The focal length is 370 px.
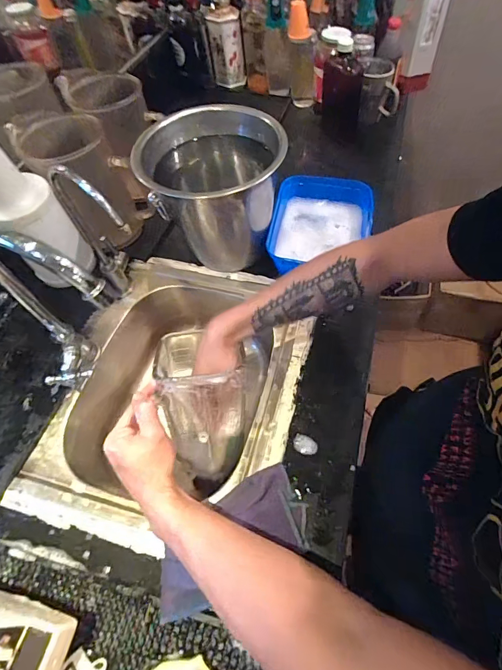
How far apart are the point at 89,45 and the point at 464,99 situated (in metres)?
1.161

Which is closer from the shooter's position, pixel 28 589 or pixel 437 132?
pixel 28 589

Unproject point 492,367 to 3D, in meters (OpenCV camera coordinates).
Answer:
(0.192, 0.024, 0.280)

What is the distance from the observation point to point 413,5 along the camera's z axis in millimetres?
715

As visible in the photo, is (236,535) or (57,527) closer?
(236,535)

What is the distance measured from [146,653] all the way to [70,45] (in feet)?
4.599

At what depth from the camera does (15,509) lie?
0.518 metres

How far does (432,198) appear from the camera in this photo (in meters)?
1.202

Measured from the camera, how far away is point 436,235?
371 mm

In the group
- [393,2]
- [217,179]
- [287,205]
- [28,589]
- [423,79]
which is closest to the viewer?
[28,589]

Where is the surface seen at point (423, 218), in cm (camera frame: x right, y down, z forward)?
(19.5, -13.3, 38.1)

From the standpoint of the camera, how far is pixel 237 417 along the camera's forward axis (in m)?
0.514

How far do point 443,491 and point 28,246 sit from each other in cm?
40.5

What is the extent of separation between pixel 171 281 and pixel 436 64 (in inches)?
36.24

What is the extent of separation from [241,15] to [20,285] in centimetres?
89.0

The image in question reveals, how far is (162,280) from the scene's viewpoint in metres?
0.660

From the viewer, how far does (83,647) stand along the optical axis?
1.460 ft

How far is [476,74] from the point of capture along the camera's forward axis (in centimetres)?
91.7

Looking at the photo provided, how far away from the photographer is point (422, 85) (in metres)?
0.888

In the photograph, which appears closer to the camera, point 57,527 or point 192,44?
point 57,527

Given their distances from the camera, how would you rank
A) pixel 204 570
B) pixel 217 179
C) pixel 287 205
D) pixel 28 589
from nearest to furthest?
pixel 204 570
pixel 28 589
pixel 217 179
pixel 287 205

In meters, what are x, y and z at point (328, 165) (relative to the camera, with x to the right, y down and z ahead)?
(0.233, -0.509, 1.007)

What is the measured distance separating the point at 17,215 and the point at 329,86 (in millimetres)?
657
